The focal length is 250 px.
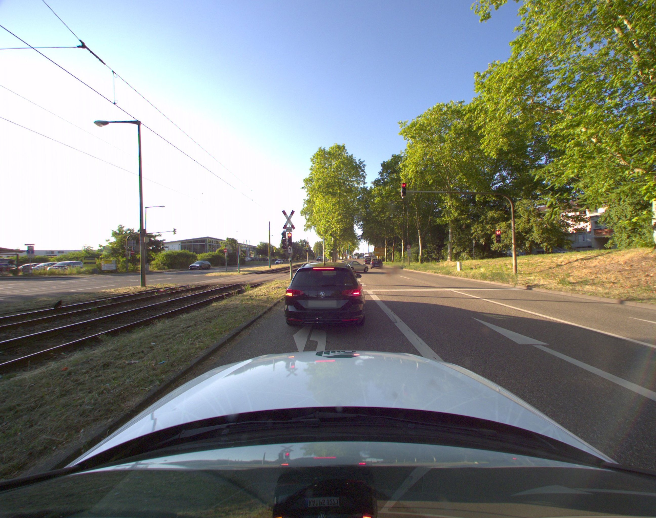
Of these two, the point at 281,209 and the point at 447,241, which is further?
the point at 447,241

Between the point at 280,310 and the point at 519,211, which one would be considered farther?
the point at 519,211

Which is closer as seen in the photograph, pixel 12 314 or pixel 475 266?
pixel 12 314

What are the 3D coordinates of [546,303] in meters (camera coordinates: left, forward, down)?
(-6.85, 7.86, 1.46)

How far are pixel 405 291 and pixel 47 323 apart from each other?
12.0 metres

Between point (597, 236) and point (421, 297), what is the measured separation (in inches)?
2003

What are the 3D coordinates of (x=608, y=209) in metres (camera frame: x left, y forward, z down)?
(-19.33, 17.20, -3.36)

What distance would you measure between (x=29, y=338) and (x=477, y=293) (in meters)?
13.3

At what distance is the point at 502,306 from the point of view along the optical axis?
7.59 metres

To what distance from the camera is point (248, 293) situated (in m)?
10.4

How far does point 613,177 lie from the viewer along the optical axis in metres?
14.9

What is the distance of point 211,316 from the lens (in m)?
6.10

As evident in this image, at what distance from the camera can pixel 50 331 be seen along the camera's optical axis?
548cm

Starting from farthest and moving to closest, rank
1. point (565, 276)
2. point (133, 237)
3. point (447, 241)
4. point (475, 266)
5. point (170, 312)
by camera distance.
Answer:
1. point (133, 237)
2. point (447, 241)
3. point (475, 266)
4. point (565, 276)
5. point (170, 312)

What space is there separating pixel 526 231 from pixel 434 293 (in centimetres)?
2275

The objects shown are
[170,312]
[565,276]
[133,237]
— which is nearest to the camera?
[170,312]

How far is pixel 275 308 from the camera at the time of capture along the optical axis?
7462 millimetres

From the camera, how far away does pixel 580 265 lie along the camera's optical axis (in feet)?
43.8

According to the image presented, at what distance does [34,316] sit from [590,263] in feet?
78.8

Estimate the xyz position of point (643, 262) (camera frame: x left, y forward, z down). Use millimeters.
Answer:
(-13542, 10700, 234)

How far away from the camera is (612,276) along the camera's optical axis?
1072cm

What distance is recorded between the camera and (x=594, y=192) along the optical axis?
588 inches

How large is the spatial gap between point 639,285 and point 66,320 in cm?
1899
